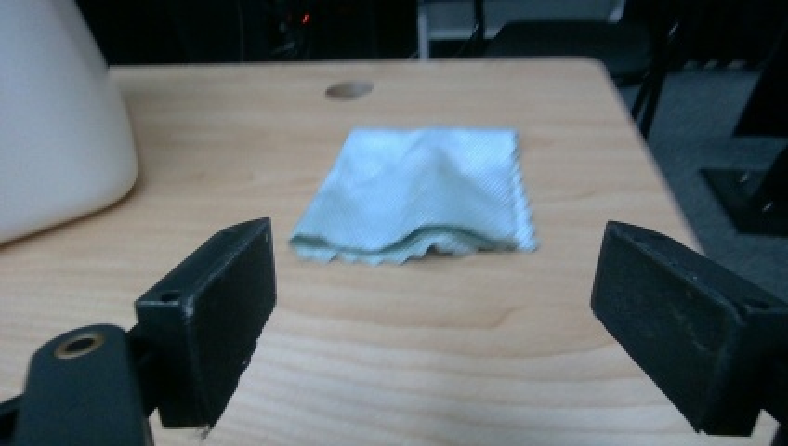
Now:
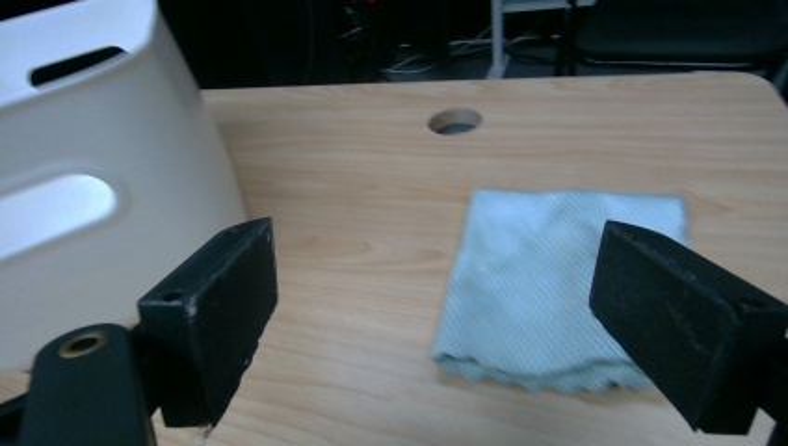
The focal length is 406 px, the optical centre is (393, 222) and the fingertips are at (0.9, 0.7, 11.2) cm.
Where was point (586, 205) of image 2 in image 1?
[440, 137]
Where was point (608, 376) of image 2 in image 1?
[431, 242]
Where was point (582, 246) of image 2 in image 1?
[431, 163]
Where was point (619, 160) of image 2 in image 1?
[478, 113]
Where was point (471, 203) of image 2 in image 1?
[347, 139]
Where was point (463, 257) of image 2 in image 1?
[332, 175]
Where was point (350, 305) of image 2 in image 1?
[226, 219]
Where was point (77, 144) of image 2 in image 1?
out of view
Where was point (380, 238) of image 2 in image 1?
[263, 172]
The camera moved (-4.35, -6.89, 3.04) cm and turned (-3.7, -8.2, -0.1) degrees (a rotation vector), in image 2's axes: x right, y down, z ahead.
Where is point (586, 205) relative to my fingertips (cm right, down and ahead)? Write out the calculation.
Same point in image 1: (440, 137)
Lens distortion: small
With the camera's turn undone = (440, 137) rotated by (3.7, 8.2, 0.1) degrees = (502, 107)
Disparity in y = 107 - 205 = -98 px
Pixels from centre = 107 - 222 = -115 px
Depth = (focal length * move down - pixels from centre * move ahead) / disparity = (406 * (-6.89) - (-115) * 3.04) / (-98) = (-2797.34 - (-349.6)) / (-98) = -2447.74 / (-98) = 25.0 cm
Right of the camera = (x - centre x) * depth / focal length = (586 - 393) * 25.0 / 406 = 11.9 cm
Down from the camera = (y - centre y) * depth / focal length = (205 - 222) * 25.0 / 406 = -1.0 cm
From the fingertips = (right, down, depth) - fingertips = (11.9, -1.0, 25.0) - (0.9, 0.7, 11.2) = (11.0, -1.7, 13.8) cm
Is that point where the fingertips would close? no
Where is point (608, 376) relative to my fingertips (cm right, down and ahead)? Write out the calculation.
Same point in image 1: (431, 242)
Lens distortion: small
With the camera's turn undone = (431, 242) rotated by (3.7, 8.2, 0.1) degrees = (491, 216)
Disparity in y = 216 - 376 = -160 px
Pixels from centre = 216 - 222 = -6 px
Depth = (focal length * move down - pixels from centre * move ahead) / disparity = (406 * (-6.89) - (-6) * 3.04) / (-160) = (-2797.34 - (-18.24)) / (-160) = -2779.1 / (-160) = 17.4 cm
Right of the camera = (x - centre x) * depth / focal length = (608 - 393) * 17.4 / 406 = 9.2 cm
Down from the camera = (y - centre y) * depth / focal length = (376 - 222) * 17.4 / 406 = 6.6 cm
From the fingertips = (right, down, depth) - fingertips = (9.2, 6.6, 17.4) - (0.9, 0.7, 11.2) = (8.3, 5.9, 6.2) cm
Is that point where the fingertips would close? no
